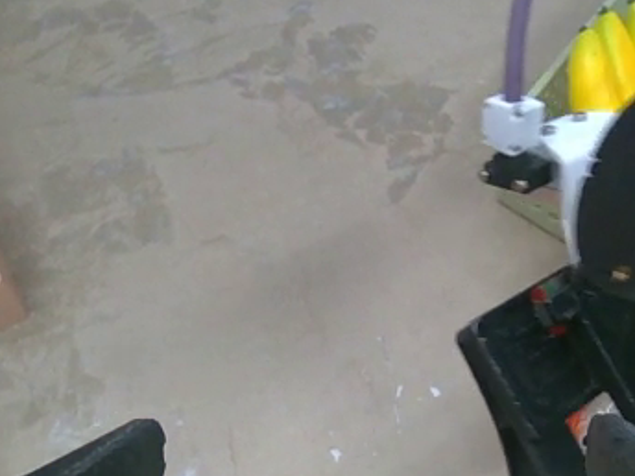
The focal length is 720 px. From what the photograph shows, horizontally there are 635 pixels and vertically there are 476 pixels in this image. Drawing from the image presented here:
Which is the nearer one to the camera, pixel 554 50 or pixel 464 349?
pixel 464 349

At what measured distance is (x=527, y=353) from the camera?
0.258m

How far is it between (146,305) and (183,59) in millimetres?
207

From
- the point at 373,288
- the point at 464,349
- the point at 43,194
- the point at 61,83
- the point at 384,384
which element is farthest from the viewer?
the point at 61,83

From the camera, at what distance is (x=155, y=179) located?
0.509 m

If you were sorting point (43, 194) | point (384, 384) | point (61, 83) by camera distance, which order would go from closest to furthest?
1. point (384, 384)
2. point (43, 194)
3. point (61, 83)

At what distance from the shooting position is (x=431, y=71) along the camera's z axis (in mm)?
569

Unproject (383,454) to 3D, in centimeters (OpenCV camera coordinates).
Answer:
(3.8, 12.6, 40.6)

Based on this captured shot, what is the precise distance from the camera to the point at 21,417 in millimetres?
418

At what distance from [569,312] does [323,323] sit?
8.53 inches

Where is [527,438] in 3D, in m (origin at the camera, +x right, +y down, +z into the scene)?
(0.076, 0.073, 0.250)

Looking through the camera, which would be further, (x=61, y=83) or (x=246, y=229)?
(x=61, y=83)

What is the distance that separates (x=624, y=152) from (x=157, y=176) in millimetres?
381

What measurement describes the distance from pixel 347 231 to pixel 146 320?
0.462 ft

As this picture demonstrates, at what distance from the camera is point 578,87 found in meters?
0.435

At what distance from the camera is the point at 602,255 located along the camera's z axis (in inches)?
6.92

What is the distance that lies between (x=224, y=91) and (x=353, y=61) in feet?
0.334

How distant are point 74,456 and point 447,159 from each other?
43.4cm

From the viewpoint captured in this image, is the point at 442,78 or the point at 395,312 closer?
the point at 395,312

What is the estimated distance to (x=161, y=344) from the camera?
1.453 feet

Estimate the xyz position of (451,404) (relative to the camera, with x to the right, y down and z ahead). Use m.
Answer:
(0.081, 0.101, 0.422)

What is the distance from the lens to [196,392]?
0.427 meters

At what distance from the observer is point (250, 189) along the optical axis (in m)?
0.505
